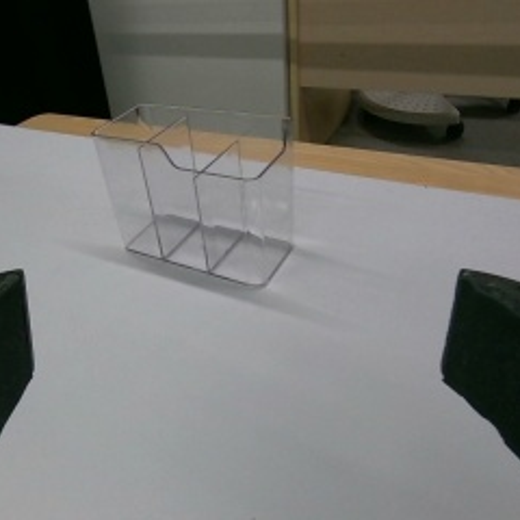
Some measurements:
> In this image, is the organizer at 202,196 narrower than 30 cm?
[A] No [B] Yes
[B]
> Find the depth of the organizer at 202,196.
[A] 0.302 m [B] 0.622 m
[A]
